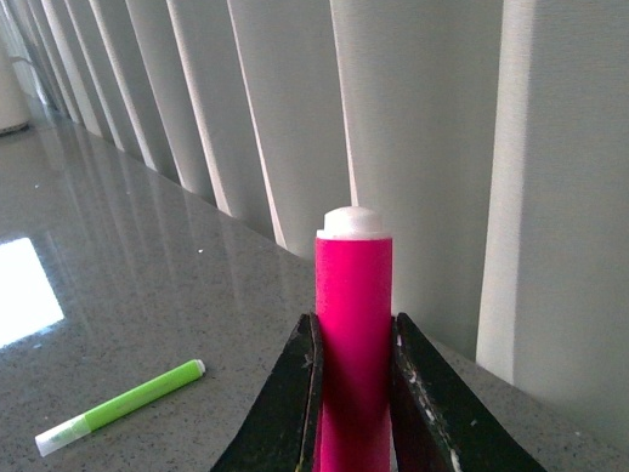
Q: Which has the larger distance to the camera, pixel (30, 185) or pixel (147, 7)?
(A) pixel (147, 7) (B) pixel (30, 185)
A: (B) pixel (30, 185)
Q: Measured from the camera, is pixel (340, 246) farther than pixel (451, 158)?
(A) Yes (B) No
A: (B) No
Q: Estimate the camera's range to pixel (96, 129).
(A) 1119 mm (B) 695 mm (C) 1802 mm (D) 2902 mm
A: (A) 1119 mm
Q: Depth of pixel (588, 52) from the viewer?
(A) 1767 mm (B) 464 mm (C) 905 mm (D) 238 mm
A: (D) 238 mm
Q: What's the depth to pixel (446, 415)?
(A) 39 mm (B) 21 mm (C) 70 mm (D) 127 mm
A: (C) 70 mm
